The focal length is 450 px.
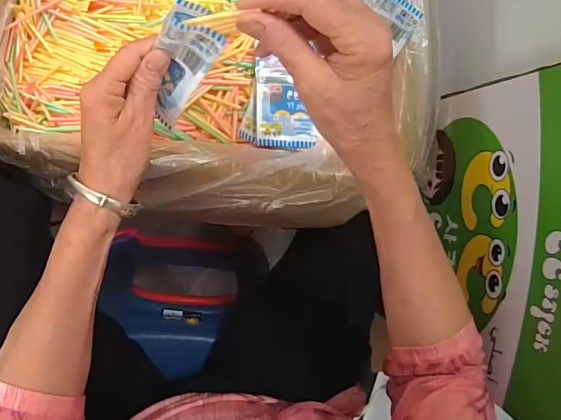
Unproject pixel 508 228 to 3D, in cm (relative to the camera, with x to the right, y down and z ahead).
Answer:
(22.0, 1.7, 38.8)

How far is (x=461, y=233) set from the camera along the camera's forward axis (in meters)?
0.467

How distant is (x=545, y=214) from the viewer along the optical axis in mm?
336

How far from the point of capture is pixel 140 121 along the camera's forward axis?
301mm

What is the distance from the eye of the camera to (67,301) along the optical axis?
0.974 ft

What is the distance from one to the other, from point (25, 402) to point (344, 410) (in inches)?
13.47

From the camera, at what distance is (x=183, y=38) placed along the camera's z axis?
283 mm

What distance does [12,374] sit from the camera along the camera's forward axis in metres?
0.280

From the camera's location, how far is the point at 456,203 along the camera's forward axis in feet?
1.593

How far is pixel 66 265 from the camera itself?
0.960 ft

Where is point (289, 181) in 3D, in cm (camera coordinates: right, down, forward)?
(0.8, -2.5, 40.1)

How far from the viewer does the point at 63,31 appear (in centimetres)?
38.7

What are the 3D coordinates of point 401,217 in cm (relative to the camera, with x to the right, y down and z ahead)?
(8.5, 0.5, 30.6)
